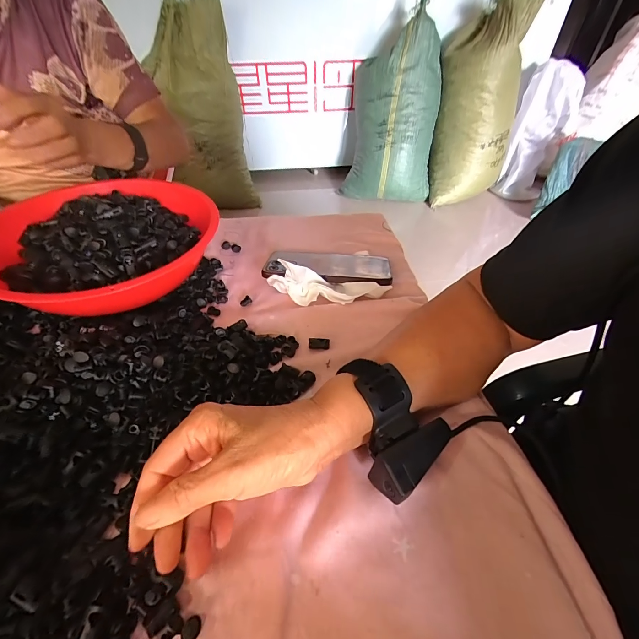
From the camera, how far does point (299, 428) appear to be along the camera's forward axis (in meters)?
0.209

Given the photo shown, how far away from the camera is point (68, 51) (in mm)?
516

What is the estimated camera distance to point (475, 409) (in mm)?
298

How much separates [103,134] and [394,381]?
21.01 inches

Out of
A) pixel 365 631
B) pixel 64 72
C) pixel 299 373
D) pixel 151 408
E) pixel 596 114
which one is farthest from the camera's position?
pixel 596 114

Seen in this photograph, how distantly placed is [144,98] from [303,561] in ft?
2.383

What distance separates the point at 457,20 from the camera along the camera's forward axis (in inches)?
57.20

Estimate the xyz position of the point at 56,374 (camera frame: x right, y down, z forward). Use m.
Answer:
(-0.224, 0.047, 0.277)

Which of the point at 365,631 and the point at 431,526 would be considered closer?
the point at 365,631

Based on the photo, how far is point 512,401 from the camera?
337 mm

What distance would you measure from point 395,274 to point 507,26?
4.536ft

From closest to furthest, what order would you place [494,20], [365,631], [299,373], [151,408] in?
1. [365,631]
2. [151,408]
3. [299,373]
4. [494,20]

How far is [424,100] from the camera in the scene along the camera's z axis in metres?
1.431

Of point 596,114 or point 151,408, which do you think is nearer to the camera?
point 151,408

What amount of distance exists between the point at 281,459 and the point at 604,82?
7.063ft

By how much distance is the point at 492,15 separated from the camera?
4.183 feet

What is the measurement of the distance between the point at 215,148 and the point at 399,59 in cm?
85.1

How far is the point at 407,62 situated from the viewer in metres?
1.352

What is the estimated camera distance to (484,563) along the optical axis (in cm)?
21.9

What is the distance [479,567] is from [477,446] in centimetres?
8.5

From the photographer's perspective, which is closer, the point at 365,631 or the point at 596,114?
the point at 365,631

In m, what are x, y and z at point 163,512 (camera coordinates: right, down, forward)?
(-0.089, 0.110, 0.185)

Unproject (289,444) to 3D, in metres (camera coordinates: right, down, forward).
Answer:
(-0.018, 0.077, 0.200)
